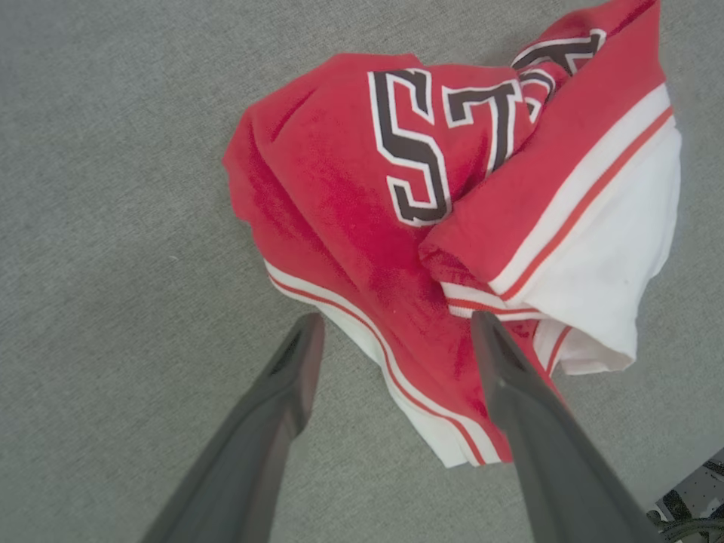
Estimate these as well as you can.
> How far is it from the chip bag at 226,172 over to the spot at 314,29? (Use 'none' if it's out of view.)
none
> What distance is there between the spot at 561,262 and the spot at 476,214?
34 mm
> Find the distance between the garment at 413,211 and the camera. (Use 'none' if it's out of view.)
134 mm
